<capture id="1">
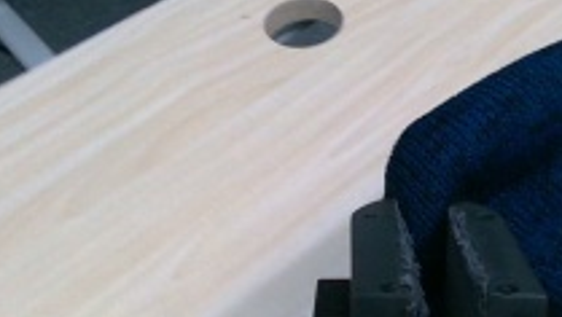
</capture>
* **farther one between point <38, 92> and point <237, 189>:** Point <38, 92>.
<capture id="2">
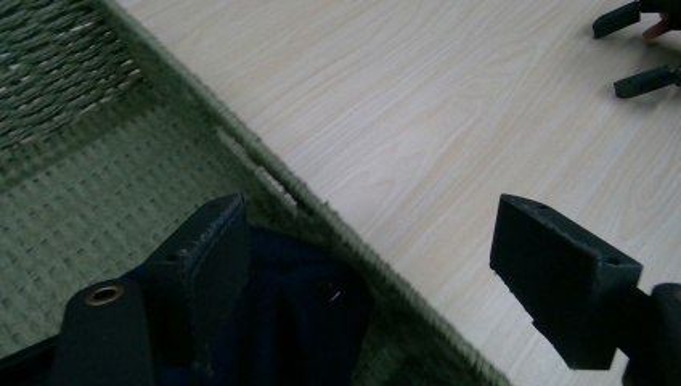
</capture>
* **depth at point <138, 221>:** 26.7cm.
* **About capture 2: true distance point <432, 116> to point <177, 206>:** 23.8cm.
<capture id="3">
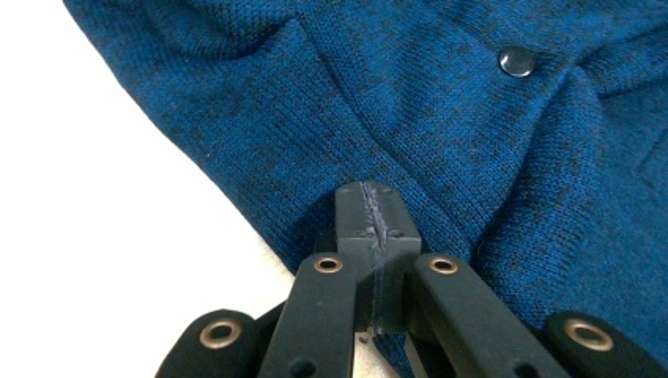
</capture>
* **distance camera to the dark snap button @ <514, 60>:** 13.6cm.
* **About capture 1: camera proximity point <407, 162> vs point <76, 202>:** Point <407, 162>.
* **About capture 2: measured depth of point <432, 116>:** 33.0cm.
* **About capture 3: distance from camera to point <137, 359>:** 10.5cm.
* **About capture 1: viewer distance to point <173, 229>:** 30.0cm.
